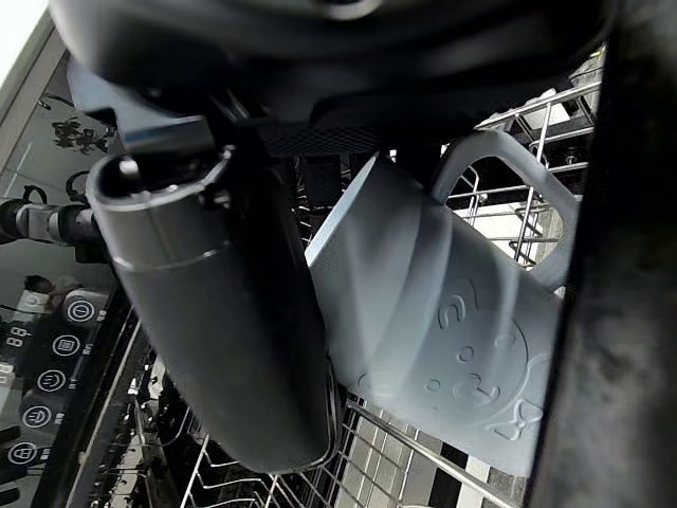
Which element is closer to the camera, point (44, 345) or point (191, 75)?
point (191, 75)

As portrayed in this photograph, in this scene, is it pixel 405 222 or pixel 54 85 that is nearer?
pixel 405 222

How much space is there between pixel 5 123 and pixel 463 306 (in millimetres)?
246

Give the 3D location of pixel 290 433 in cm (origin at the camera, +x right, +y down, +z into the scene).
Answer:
(-1.1, 4.1, 7.6)

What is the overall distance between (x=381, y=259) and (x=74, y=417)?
0.846 ft

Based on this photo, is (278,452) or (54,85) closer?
(278,452)

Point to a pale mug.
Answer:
(434,319)

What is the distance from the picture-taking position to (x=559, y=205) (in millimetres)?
106

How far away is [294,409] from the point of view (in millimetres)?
74

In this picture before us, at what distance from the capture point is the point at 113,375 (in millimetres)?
230

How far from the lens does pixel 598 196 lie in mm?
47

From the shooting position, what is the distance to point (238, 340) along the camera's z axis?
6.2 centimetres

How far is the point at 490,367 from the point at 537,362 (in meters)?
0.013

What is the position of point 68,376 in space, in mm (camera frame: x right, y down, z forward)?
(-182, 77, 215)

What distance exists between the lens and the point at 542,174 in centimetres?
10.4

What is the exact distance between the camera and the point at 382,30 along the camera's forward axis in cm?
4.1

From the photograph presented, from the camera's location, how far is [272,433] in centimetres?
7.5
